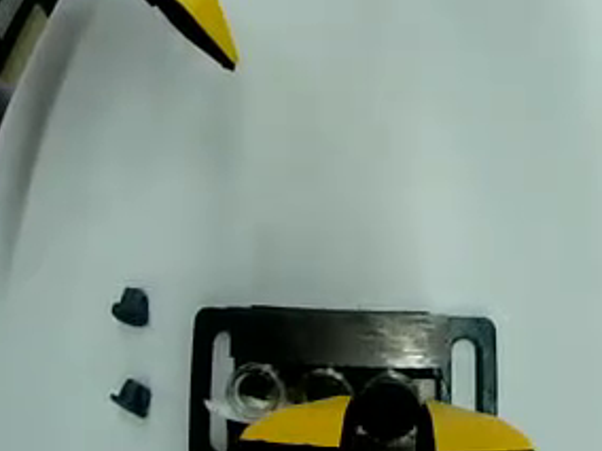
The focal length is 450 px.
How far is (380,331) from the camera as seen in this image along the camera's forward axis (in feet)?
0.51

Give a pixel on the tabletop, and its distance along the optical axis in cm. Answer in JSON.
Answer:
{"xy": [524, 75], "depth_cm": 22.9}

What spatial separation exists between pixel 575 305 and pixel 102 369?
237mm

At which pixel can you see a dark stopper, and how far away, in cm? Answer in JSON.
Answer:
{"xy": [386, 401], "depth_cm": 11.2}

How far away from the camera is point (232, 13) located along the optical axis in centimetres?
26.7

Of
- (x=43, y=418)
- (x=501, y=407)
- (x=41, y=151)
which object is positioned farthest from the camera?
(x=41, y=151)

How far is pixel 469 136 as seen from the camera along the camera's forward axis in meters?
0.22

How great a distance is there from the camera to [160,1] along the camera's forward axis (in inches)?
6.88

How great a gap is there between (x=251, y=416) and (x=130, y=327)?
0.311ft

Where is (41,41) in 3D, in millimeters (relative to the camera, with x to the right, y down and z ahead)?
(-209, -135, 287)

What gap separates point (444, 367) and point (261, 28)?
0.22m

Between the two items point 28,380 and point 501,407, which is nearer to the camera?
point 501,407

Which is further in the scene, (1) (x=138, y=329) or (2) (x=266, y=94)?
(2) (x=266, y=94)

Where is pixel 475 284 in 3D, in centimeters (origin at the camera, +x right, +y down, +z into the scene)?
(8.0, 2.9, 19.7)

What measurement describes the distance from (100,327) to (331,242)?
0.420ft

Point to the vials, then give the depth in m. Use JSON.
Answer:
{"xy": [253, 388], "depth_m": 0.152}

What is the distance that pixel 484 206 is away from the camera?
0.682 feet

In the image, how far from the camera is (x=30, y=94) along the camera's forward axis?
271 millimetres

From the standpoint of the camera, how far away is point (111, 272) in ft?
0.73

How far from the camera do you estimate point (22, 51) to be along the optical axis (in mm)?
1193

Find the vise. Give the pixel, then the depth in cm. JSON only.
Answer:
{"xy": [314, 337], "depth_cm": 15.6}
